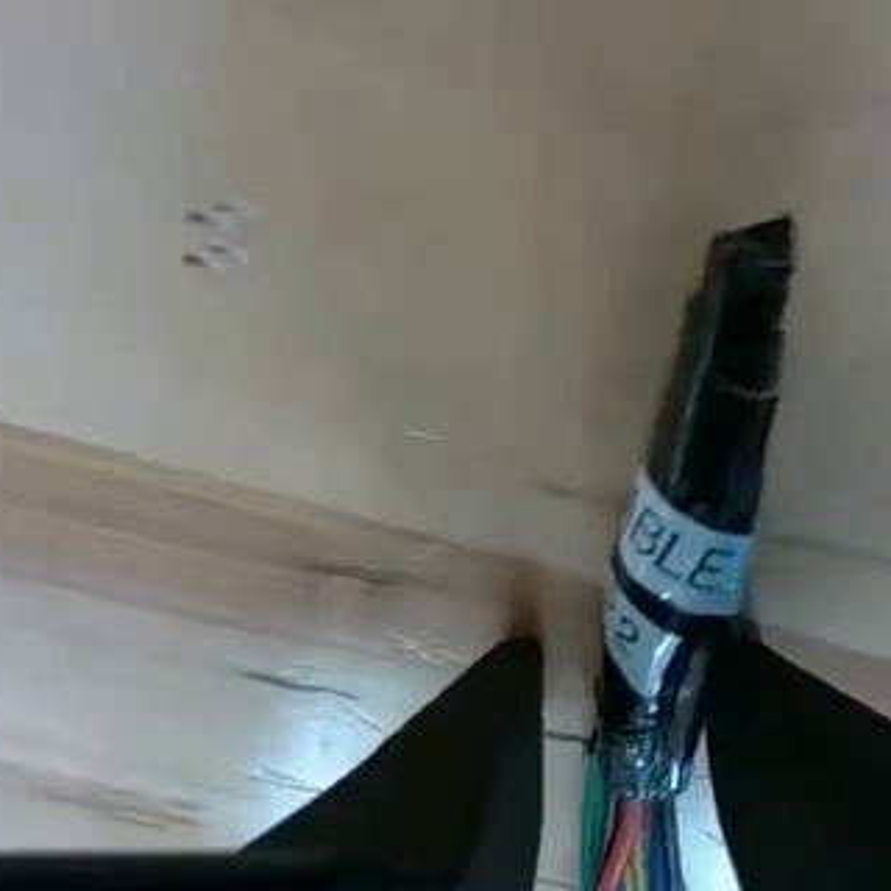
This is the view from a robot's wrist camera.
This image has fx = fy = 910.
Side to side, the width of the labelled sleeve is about 1.2 cm.
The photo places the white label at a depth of 8.8 cm.
